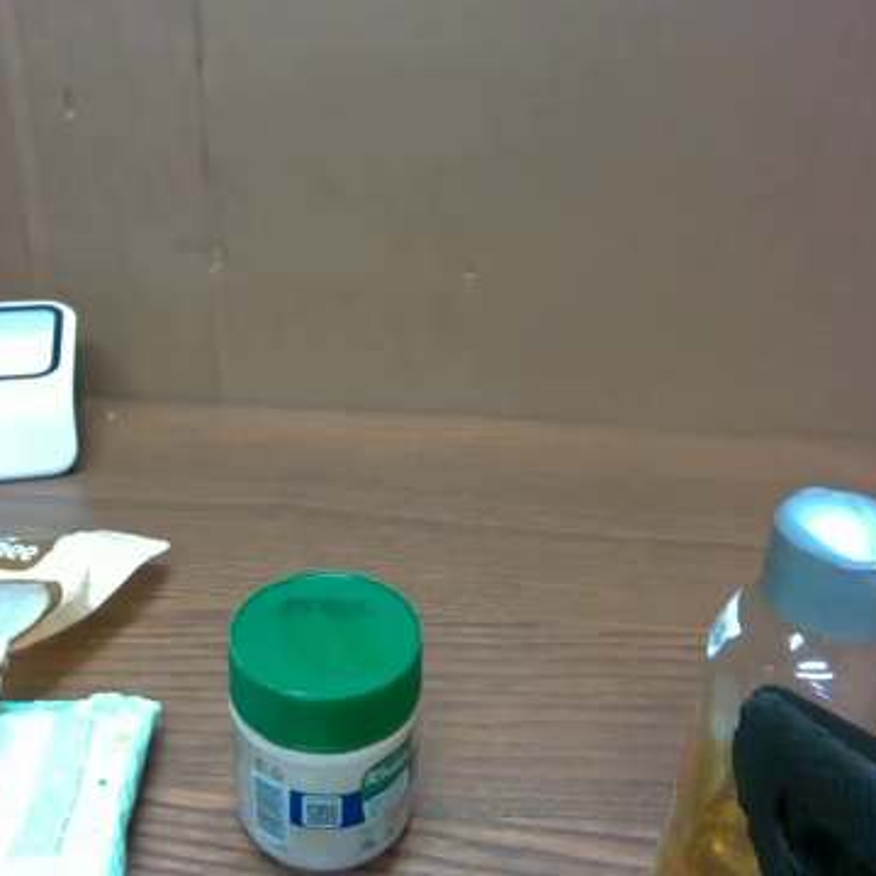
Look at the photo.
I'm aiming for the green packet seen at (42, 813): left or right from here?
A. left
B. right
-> A. left
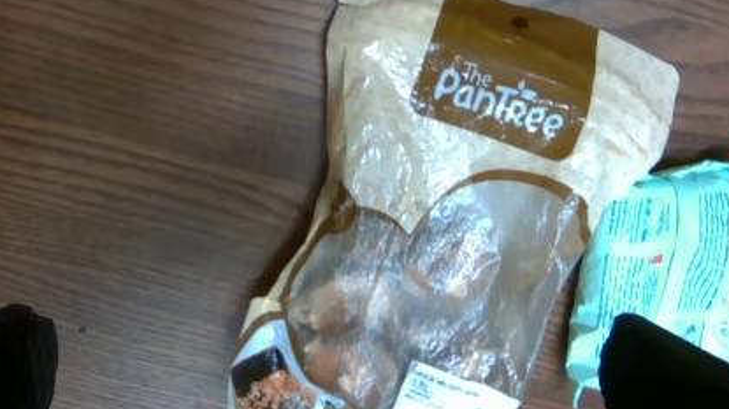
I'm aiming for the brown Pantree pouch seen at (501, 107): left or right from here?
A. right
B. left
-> A. right
